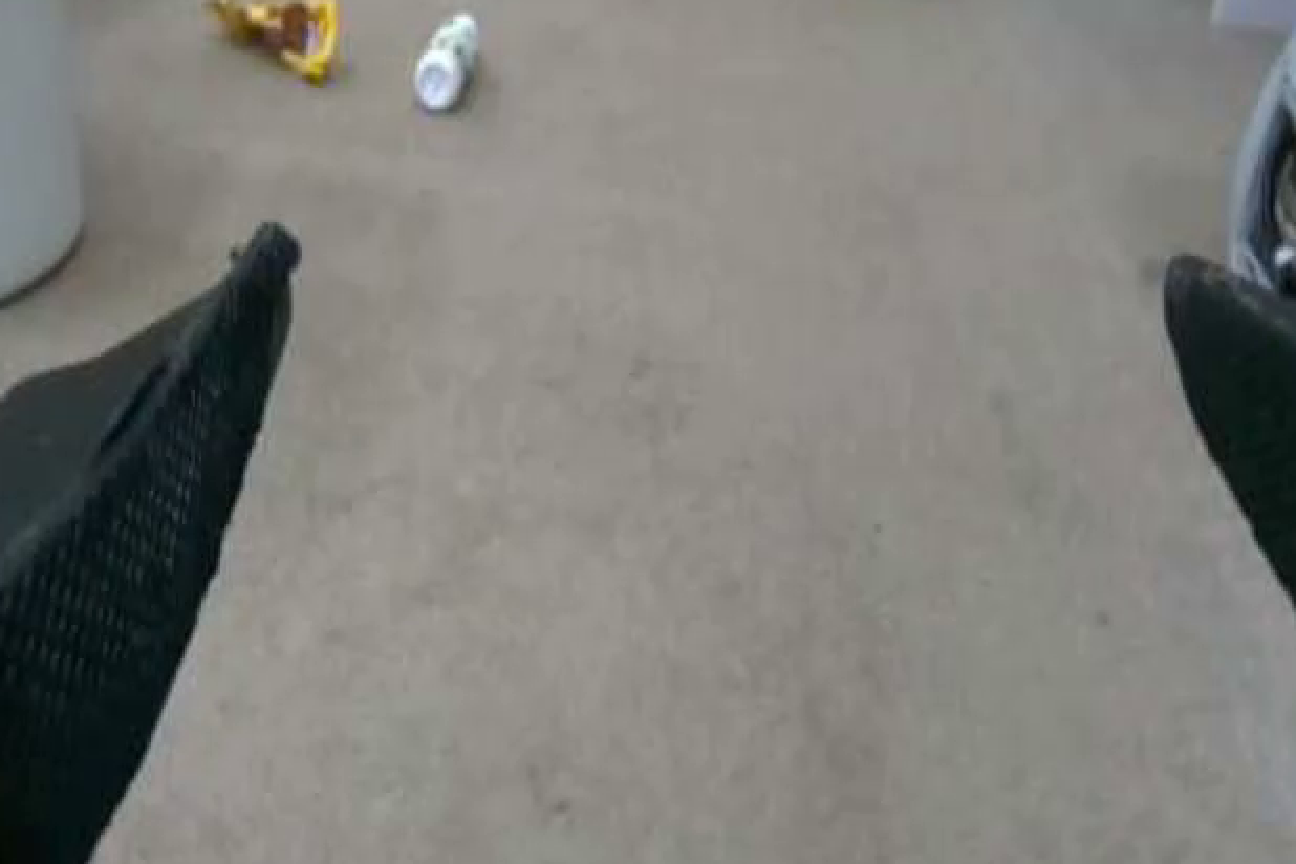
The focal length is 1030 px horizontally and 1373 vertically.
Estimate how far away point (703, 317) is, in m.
0.810
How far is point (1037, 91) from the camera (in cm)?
122.5
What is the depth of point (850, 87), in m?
1.178
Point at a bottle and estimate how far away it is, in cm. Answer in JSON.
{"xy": [447, 61], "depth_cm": 104.1}
